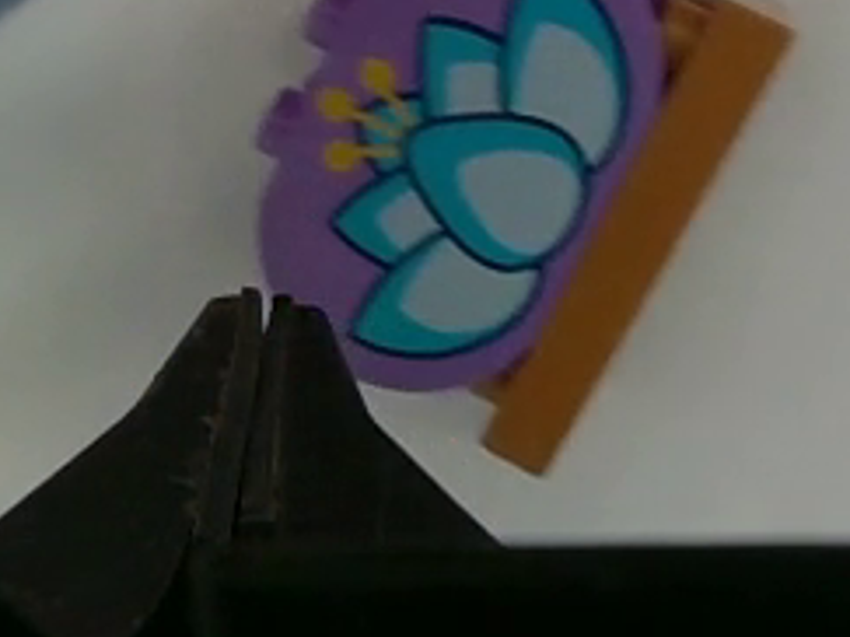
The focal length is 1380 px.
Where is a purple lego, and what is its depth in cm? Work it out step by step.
Position in the image: (463, 131)
Endpoints: (322, 62), (599, 211)
Apparent span = sqrt((599 - 322)^2 + (211 - 62)^2) = 315 px
Actual span ≈ 3.7 cm
Distance = focal length * actual span / apparent span = 1380 * 3.7 / 315 = 16.2 cm
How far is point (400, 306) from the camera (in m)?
0.170
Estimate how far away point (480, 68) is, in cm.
16.1
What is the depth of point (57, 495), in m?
0.091
